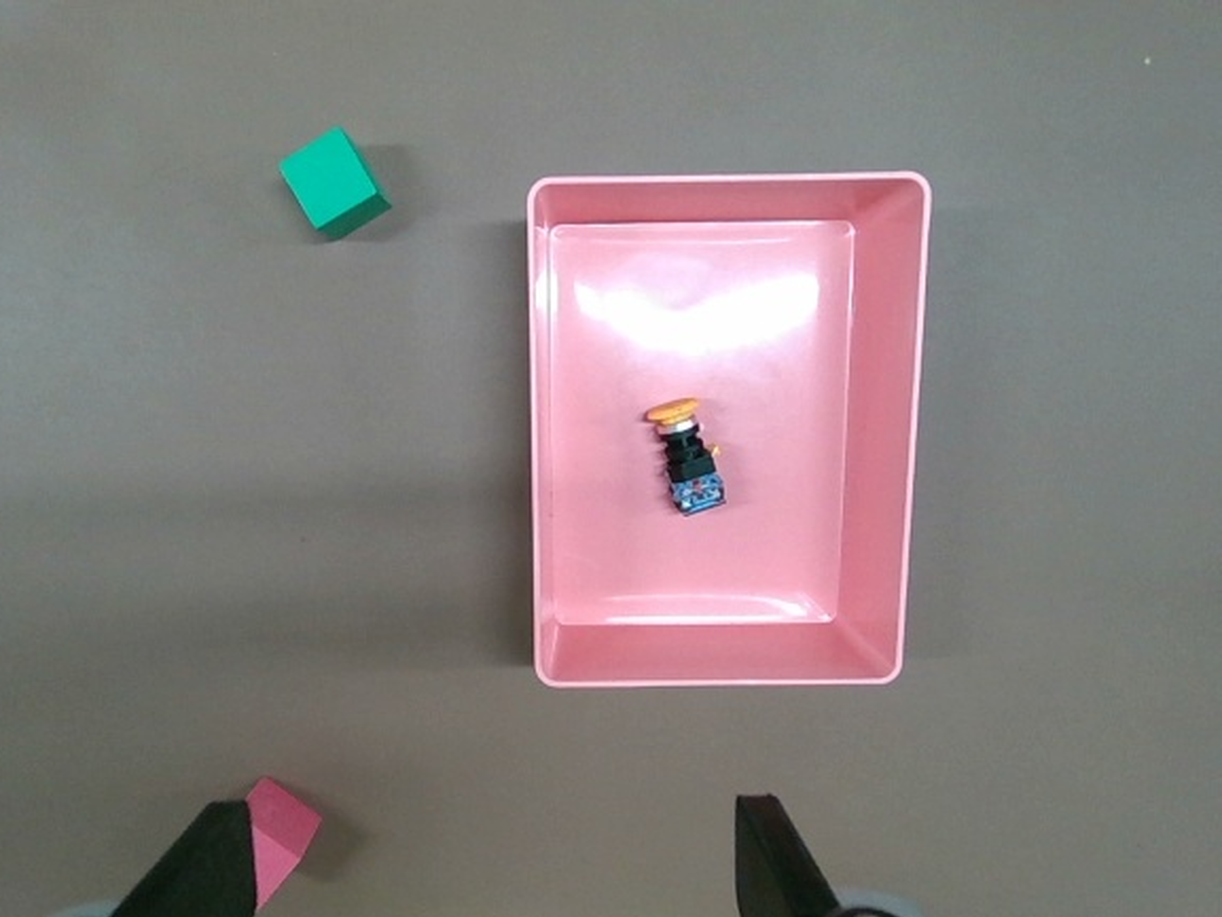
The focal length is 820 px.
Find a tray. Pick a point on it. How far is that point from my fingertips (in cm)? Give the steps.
Where the fingertips would meet: pixel (495, 810), depth ~ 16.4 cm
Tray: pixel (714, 657), depth ~ 57.6 cm
Ahead = object depth - fingertip depth = 57.6 - 16.4 = 41.2 cm
Right of the fingertips ~ 12.7 cm
Down from the fingertips ~ 4.3 cm
Straight-line distance = sqrt(ahead**2 + right**2 + down**2) = sqrt(41.2**2 + 12.7**2 + 4.3**2) = 43.3 cm
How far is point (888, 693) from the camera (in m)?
0.641
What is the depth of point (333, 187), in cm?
54.1
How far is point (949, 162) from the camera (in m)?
0.568
